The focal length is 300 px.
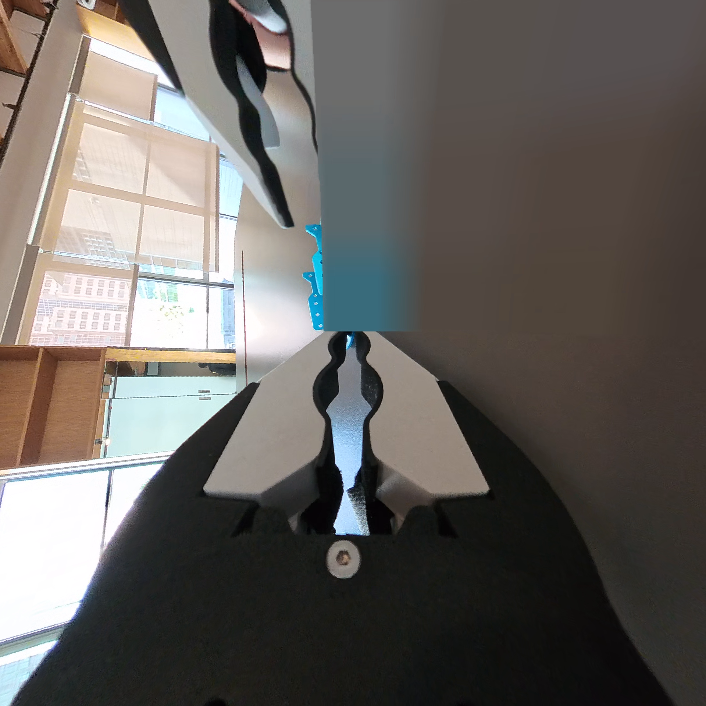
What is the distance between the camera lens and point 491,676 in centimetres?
3.9

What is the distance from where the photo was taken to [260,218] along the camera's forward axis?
1.491 feet

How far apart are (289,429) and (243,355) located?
0.550m

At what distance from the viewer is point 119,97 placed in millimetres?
4081

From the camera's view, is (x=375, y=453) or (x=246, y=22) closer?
(x=375, y=453)

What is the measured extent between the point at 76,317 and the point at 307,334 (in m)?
3.921

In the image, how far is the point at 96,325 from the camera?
120.64 inches

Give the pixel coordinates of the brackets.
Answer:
(316, 302)

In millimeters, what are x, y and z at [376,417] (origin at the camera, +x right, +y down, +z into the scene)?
(7, 18, 82)

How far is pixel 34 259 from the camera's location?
2.937 metres

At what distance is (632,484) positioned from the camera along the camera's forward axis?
60mm

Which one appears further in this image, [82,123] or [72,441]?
[82,123]

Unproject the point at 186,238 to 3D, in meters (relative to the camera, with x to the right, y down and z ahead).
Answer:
(-2.168, -1.485, 3.852)

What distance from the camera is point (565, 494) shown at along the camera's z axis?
0.071m

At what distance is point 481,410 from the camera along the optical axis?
0.305ft

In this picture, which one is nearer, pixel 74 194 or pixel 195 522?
pixel 195 522

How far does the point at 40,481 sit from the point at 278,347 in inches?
142.94

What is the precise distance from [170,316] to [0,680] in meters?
3.152
